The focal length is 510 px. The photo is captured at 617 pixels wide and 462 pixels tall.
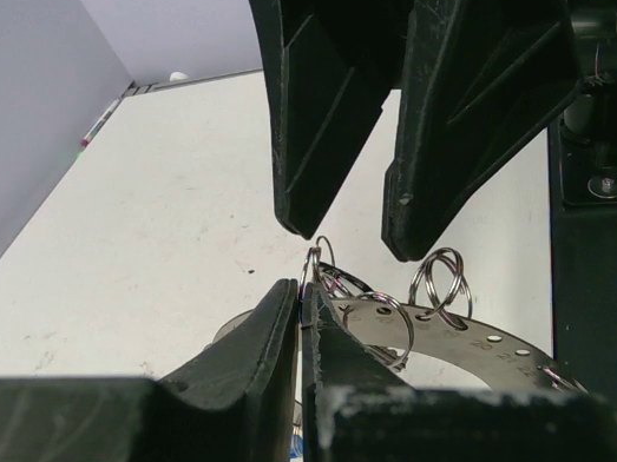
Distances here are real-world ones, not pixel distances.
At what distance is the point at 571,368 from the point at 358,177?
29.9 centimetres

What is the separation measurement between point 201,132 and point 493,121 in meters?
0.655

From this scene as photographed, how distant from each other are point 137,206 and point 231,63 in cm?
36.5

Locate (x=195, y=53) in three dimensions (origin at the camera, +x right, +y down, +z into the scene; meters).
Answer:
(-0.204, -0.321, 0.926)

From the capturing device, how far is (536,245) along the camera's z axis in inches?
16.89

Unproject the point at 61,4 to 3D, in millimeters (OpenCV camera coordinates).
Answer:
(-420, -387, 875)

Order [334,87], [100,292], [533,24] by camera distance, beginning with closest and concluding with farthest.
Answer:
[533,24], [334,87], [100,292]

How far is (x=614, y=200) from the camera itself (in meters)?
0.421

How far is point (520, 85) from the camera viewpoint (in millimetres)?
153

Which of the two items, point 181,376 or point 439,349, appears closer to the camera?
point 181,376

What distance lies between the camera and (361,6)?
0.182 metres

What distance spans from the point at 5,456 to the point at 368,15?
0.183m

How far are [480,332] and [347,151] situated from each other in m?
0.080

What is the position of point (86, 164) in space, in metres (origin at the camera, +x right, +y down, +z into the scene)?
(-0.355, -0.107, 0.825)

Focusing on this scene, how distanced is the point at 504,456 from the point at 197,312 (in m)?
0.506

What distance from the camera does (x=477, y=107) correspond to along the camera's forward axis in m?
0.143

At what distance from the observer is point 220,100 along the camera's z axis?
0.807 meters

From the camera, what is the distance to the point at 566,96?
6.08 inches

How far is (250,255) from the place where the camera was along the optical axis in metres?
0.546

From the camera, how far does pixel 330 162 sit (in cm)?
18.4

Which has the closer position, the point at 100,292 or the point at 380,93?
the point at 380,93

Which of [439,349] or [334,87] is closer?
[439,349]

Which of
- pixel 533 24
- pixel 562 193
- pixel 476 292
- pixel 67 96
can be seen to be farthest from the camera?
pixel 67 96
